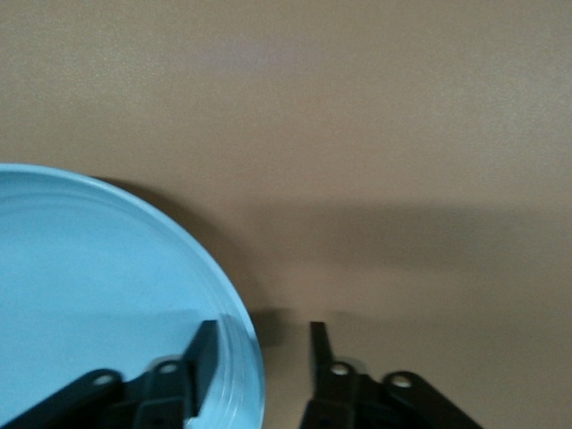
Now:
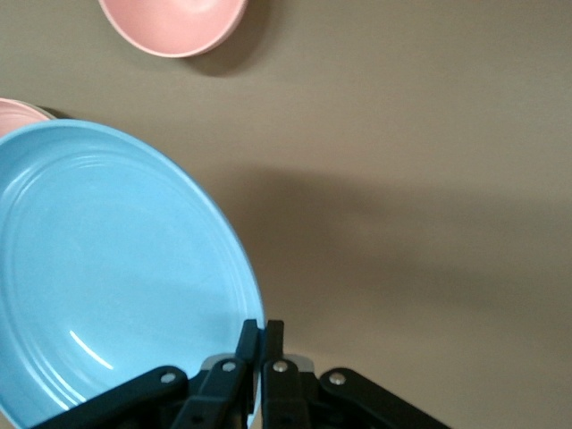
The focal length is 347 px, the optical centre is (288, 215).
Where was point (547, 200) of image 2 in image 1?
[405, 60]
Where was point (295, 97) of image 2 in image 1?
out of view
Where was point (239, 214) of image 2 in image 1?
out of view
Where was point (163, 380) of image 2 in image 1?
on the gripper
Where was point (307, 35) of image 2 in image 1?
out of view
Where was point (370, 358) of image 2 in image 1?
out of view
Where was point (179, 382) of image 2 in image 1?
on the gripper
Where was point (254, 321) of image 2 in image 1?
on the gripper
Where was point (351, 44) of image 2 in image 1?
out of view
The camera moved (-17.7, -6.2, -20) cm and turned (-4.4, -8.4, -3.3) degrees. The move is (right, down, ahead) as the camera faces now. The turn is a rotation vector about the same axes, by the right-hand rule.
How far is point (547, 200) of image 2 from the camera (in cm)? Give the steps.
In image 1: (405, 60)
Lens distortion: small
Without the rotation = (405, 60) rotated by (4.4, 8.4, 3.3) degrees = (482, 24)
Shift in y = 24 - 200 = -176 px
Pixels from centre = 24 - 215 = -191 px
Depth = (focal length * move down - pixels from centre * move ahead) / shift = (347 * (-6.2) - (-191) * (-20)) / (-176) = (-2151.4 - 3820) / (-176) = -5971.4 / (-176) = 33.9 cm
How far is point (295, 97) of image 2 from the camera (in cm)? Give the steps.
In image 1: out of view, so can't triangulate
Depth by eye ~ 34.5 cm
